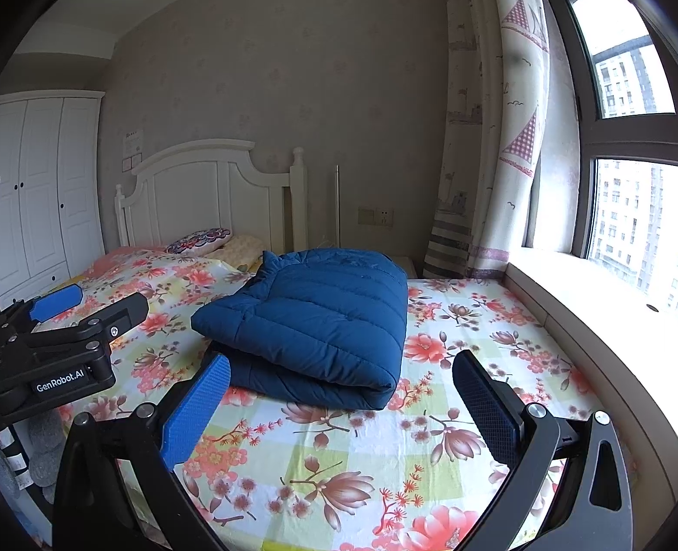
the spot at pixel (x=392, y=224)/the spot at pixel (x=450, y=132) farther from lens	the spot at pixel (x=392, y=224)
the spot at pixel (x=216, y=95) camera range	1.187 m
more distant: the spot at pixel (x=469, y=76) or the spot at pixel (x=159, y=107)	the spot at pixel (x=159, y=107)
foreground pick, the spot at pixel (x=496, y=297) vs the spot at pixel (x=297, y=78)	the spot at pixel (x=496, y=297)
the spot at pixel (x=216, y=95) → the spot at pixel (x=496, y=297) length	1.686 m
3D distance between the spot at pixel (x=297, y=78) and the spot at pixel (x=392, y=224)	0.949 m
